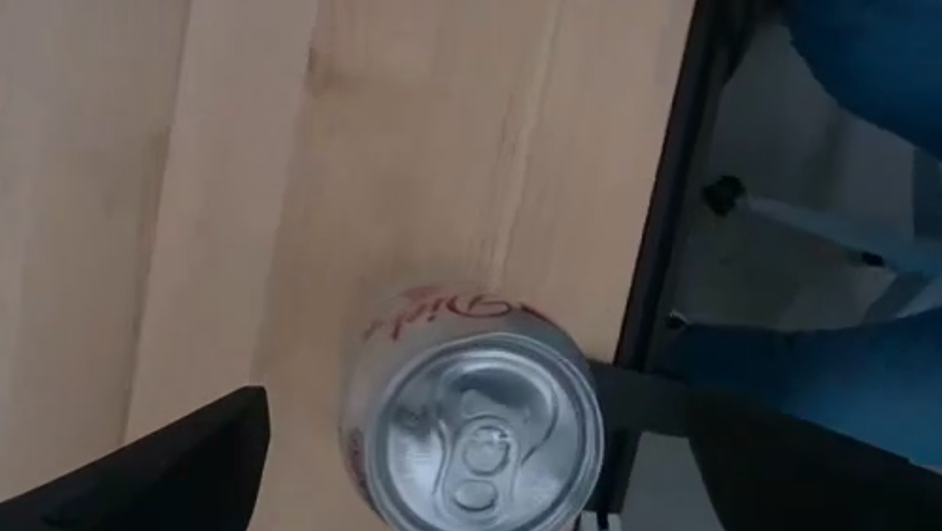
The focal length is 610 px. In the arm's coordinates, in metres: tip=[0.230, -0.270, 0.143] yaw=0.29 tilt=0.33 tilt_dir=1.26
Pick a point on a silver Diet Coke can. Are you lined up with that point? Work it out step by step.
Silver Diet Coke can: at (472, 439)
Going straight down, the gripper lands at: (450, 382)
Gap right in the image ≈ 0.005 m
Gap up in the image ≈ -0.014 m
Image right, in the arm's axes = (cos(yaw), sin(yaw)) = (cos(0.29), sin(0.29)) = (0.958, 0.286)
Image up, in the arm's axes = (-sin(yaw), cos(yaw)) = (-0.286, 0.958)
Move = gap right × image right + gap up × image up = 0.005 × (0.958, 0.286) + (-0.014) × (-0.286, 0.958) = (0.009, -0.012) m
Goal = tip + move = (0.230, -0.270) + (0.009, -0.012) = (0.239, -0.282) m
Distance to move = √(0.009² + (-0.012)²) = 0.015 m
Lined up (within 0.02 m)? 0.015 < 0.02, so yes
